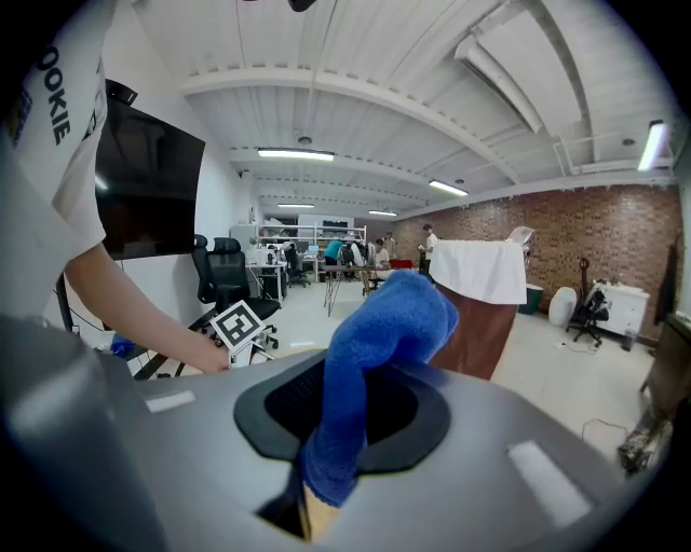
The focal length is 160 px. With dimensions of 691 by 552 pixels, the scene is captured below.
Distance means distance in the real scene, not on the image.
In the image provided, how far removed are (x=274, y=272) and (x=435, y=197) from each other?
502.9 centimetres

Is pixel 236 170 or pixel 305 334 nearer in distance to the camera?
pixel 305 334

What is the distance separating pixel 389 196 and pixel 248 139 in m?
3.876

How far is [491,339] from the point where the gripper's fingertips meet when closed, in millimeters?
783

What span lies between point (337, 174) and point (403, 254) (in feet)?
12.615

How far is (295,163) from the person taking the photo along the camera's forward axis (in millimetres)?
3025

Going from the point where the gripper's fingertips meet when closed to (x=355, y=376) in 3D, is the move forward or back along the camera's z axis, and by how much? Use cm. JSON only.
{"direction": "back", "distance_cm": 3.4}

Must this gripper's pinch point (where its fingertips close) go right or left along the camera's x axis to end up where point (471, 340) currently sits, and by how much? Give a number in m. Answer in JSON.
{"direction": "right", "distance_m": 0.564}

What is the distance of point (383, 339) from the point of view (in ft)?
0.240

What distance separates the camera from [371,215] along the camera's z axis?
5271 millimetres

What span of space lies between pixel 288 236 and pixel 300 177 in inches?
68.07

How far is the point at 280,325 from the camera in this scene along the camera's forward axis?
2.136 metres

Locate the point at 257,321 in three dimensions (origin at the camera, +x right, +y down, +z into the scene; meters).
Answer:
(-0.138, 0.078, 0.226)

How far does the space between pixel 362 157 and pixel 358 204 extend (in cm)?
223.3

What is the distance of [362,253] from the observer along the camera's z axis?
8.865 ft

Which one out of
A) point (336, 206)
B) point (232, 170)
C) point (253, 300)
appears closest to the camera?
point (253, 300)

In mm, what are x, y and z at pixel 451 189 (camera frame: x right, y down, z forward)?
(2312, -1825, 3018)

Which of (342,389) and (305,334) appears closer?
(342,389)

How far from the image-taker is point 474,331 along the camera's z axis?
0.586 meters

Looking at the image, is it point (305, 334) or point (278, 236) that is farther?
point (278, 236)

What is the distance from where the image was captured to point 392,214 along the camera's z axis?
17.331 ft

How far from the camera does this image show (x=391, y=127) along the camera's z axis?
1.938m

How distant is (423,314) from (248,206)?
13.771 feet

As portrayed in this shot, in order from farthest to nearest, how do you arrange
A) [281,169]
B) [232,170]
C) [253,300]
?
[281,169] → [232,170] → [253,300]

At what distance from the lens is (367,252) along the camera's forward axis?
105.20 inches

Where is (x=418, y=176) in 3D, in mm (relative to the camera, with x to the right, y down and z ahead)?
(1721, -2314, 3439)

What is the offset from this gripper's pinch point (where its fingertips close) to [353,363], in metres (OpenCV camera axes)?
(0.010, -0.009, -0.035)
